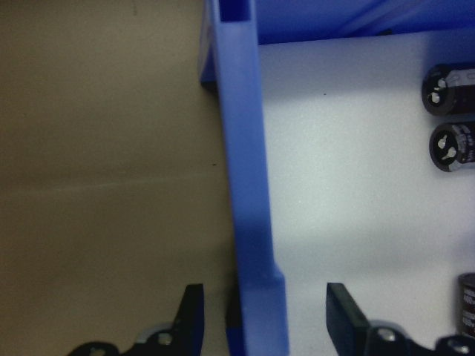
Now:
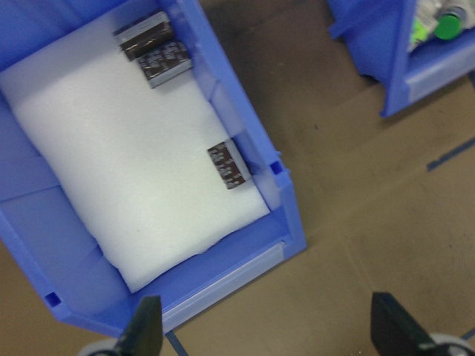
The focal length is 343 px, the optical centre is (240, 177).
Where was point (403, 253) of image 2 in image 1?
out of view
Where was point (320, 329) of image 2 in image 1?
out of view
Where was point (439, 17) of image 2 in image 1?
out of view
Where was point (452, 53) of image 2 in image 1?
out of view
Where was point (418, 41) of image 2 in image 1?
out of view
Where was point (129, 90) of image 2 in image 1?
[397, 151]
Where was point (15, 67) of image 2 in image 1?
[269, 50]
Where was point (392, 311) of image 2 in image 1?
on the gripper
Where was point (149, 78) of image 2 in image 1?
[454, 155]
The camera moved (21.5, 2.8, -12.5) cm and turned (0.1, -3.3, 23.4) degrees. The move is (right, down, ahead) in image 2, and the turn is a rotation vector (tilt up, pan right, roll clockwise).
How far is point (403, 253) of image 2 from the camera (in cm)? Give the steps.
Match in image 1: out of view, so can't triangulate
Estimated depth ≈ 43.5 cm
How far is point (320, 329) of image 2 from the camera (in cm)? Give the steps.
Match in image 1: out of view, so can't triangulate
Estimated depth ≈ 43.0 cm
